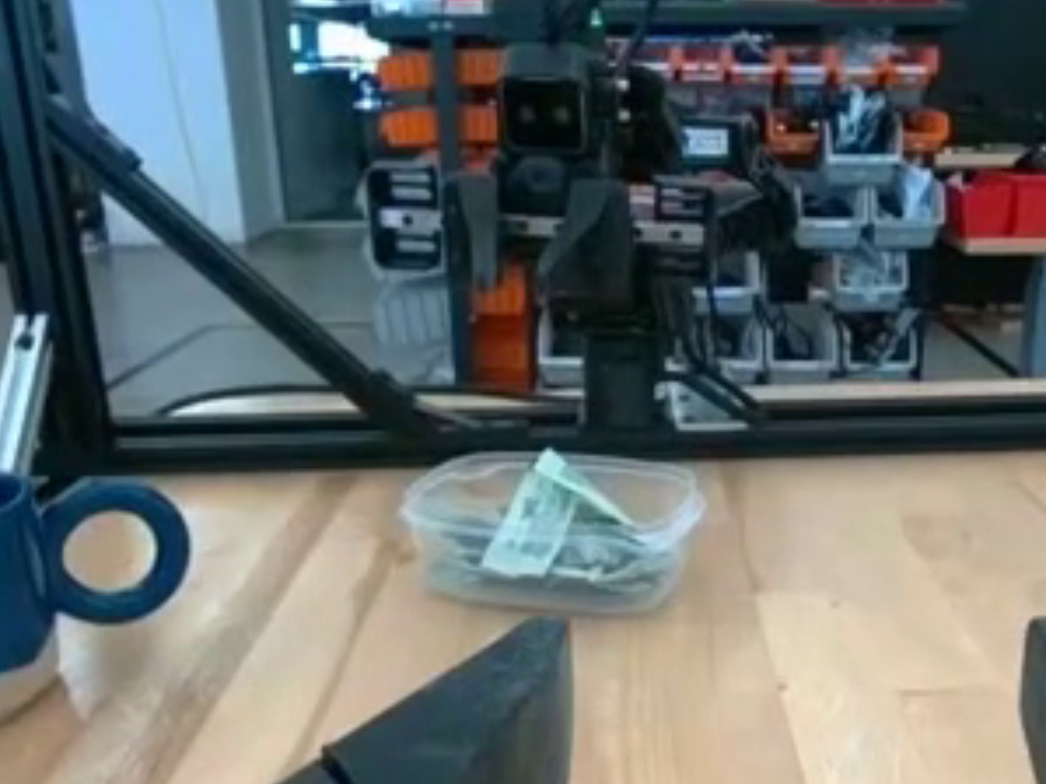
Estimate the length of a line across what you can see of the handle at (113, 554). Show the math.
Actual size ≈ 6.0 cm
Edges: (113, 484), (113, 621)
Apparent size = 621 - 484 = 137 px
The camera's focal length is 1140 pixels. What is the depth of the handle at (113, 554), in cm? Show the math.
Distance from the camera = focal length × actual size / apparent size = 1140 × 6.0 / 137 = 49.9 cm
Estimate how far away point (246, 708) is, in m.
0.46
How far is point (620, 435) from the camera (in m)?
0.75
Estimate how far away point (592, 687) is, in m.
0.48
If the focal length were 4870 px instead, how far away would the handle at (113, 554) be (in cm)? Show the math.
Distance from the camera = focal length × actual size / apparent size = 4870 × 6.0 / 137 = 213.3 cm
